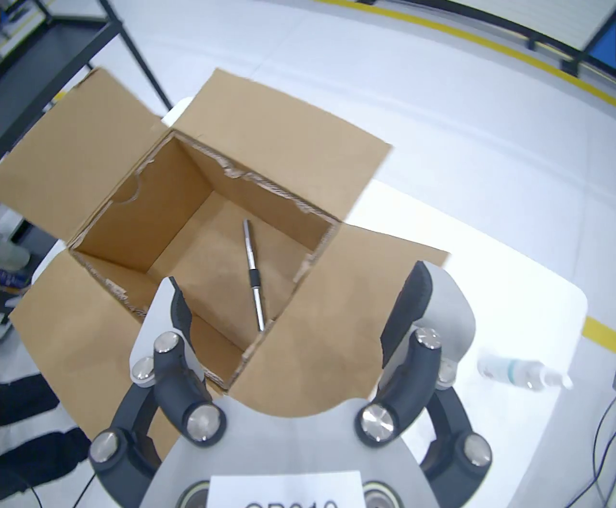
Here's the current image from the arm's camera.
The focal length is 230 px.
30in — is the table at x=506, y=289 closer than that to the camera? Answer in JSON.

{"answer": true}

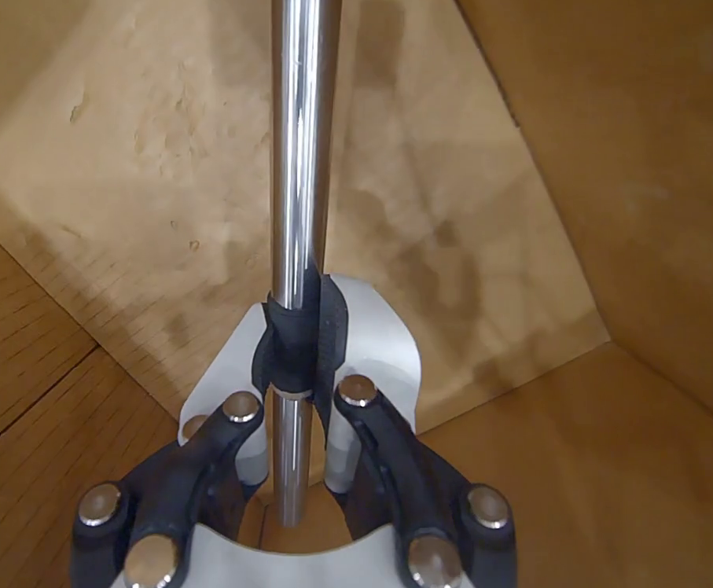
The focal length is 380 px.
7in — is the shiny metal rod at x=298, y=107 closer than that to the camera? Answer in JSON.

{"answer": true}

